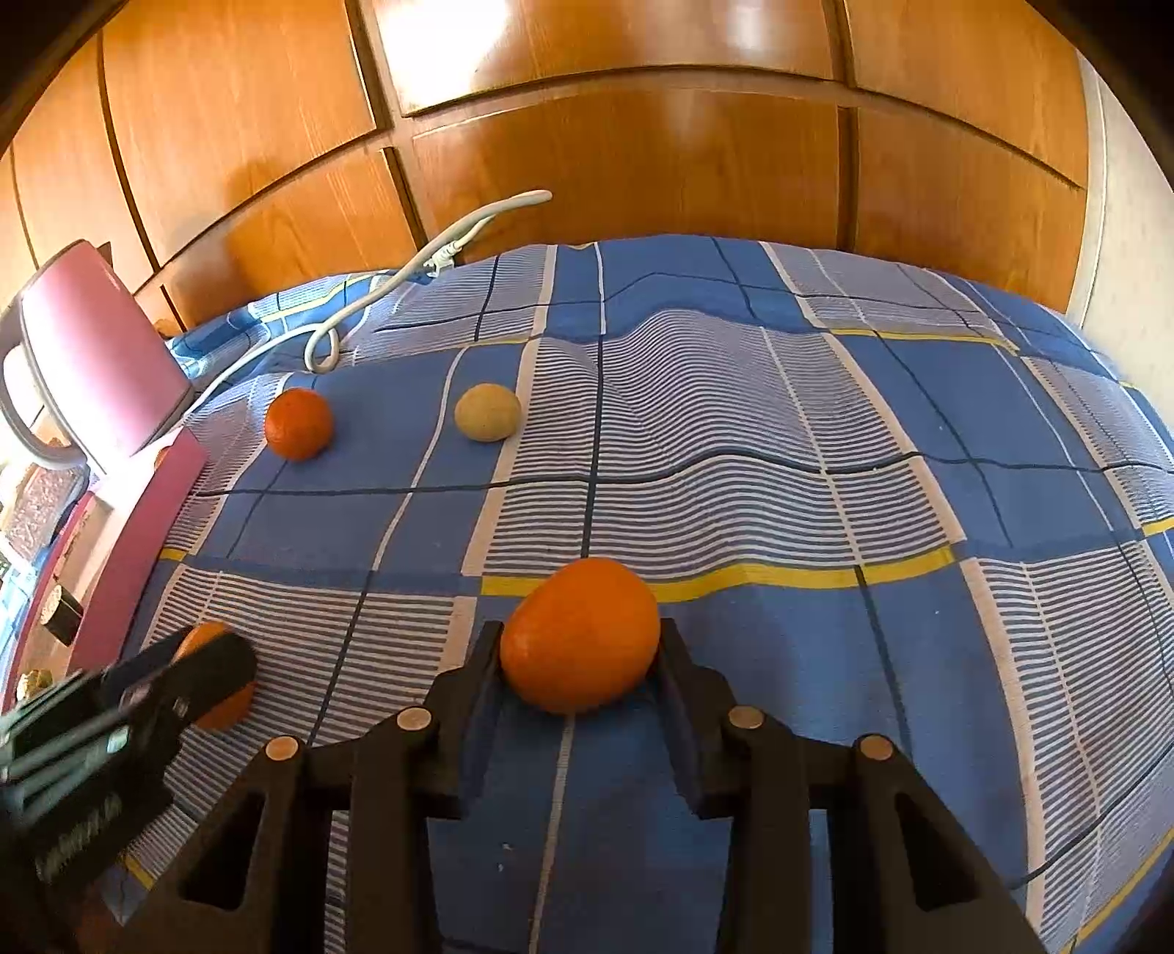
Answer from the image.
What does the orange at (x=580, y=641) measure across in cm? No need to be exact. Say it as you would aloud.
four centimetres
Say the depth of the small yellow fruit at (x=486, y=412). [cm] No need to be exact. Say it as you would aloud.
nineteen centimetres
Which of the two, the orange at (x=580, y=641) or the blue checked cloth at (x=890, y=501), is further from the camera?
the blue checked cloth
